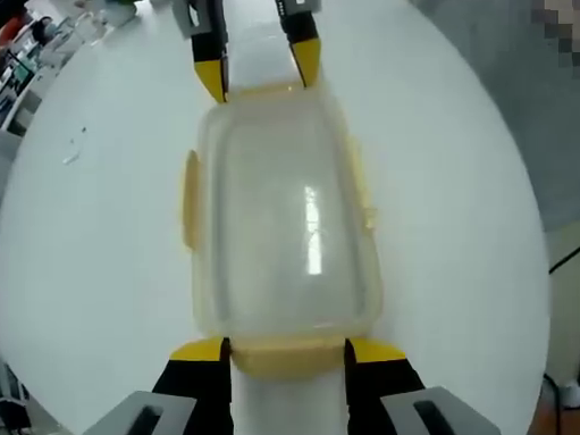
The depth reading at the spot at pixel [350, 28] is 245 mm.
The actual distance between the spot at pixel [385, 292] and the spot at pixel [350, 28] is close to 321 mm.
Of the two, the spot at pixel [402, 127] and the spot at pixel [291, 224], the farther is the spot at pixel [402, 127].
